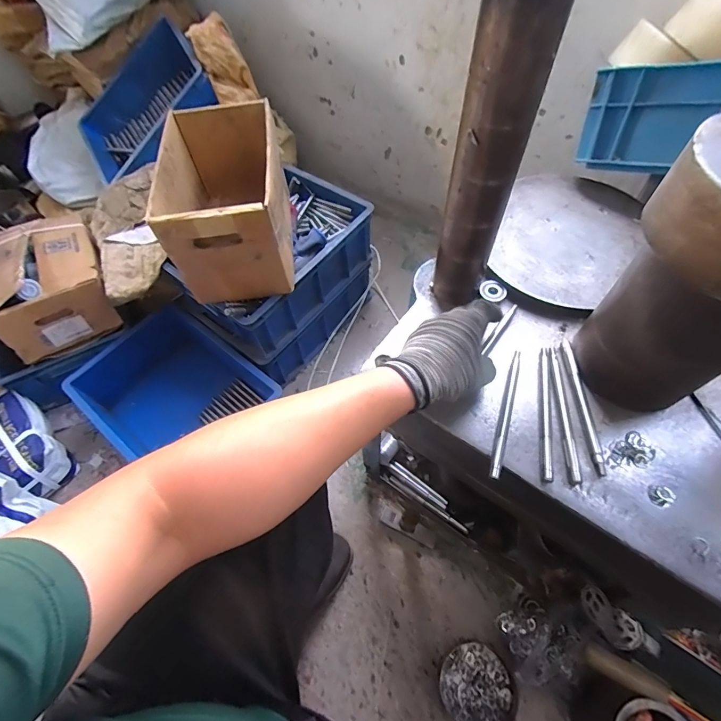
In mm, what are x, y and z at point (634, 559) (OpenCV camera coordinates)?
(399, 290, 586)

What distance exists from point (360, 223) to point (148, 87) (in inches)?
31.99

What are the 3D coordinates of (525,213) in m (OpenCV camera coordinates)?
(0.246, -0.220, 0.602)

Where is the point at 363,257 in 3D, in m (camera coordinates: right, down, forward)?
(0.007, -0.251, 0.977)

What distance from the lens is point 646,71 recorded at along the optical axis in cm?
52.2

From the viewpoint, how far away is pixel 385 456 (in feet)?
2.750

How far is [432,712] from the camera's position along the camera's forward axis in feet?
2.190

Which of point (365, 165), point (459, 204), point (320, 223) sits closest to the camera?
point (459, 204)

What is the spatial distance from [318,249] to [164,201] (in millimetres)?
295

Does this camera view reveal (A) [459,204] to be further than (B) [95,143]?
No

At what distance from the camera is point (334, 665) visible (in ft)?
2.311

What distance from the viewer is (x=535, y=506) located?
2.267ft

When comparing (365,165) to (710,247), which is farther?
(365,165)

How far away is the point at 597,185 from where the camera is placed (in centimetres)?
62.4

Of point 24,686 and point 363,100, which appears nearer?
point 24,686

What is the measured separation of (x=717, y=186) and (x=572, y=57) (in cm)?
70.3

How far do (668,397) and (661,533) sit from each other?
0.144 meters

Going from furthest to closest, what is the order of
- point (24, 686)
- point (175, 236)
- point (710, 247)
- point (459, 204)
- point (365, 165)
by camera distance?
point (365, 165) → point (175, 236) → point (459, 204) → point (710, 247) → point (24, 686)

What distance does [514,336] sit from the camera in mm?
514

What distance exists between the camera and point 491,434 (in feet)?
1.488

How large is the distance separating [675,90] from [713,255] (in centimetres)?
36.8

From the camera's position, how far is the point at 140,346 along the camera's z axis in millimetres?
933

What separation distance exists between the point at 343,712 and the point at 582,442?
62.0 cm
